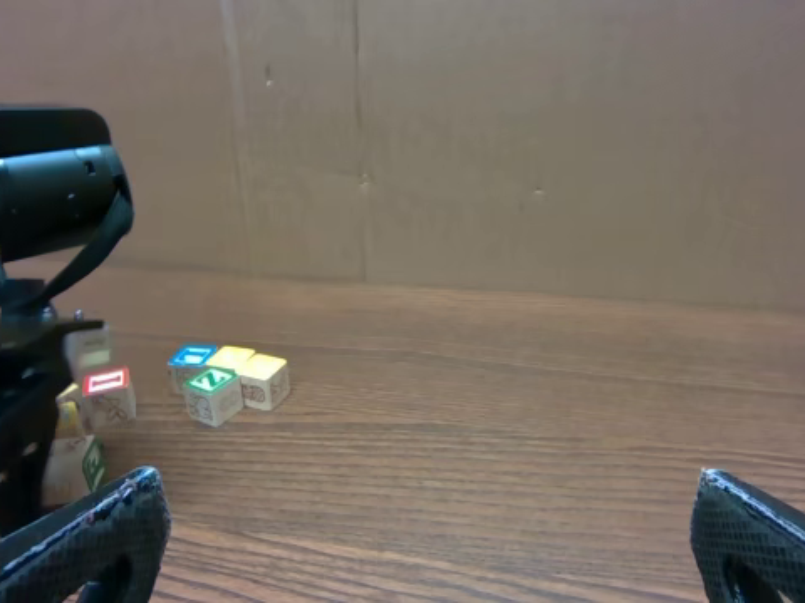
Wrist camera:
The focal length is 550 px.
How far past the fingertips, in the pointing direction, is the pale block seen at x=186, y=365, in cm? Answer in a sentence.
To be level with the pale block seen at x=186, y=365, the gripper must still advance 29.2 cm.
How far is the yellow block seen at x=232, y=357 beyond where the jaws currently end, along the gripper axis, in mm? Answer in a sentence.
Counting only the direction the gripper points, the yellow block seen at x=232, y=357 is ahead of the jaw tips by 303 mm.
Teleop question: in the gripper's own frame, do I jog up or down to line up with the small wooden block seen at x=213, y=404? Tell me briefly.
The gripper should go down.
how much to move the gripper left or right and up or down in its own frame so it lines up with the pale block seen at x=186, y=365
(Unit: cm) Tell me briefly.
Shift 19.0 cm left and 15.3 cm down.
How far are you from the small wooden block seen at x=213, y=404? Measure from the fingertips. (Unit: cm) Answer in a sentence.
Right now, the small wooden block seen at x=213, y=404 is 34.4 cm from the gripper tips.
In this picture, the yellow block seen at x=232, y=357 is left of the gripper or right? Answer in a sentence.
In the photo, the yellow block seen at x=232, y=357 is found to the left of the gripper.
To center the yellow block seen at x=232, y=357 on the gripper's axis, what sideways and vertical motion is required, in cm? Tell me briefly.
It's 15.8 cm left and 15.2 cm down.
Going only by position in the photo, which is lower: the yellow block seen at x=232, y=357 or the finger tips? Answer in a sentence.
In the photo, the finger tips appear lower than the yellow block seen at x=232, y=357.
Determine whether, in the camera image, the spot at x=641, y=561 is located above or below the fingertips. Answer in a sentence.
The spot at x=641, y=561 appears below the fingertips in the camera image.
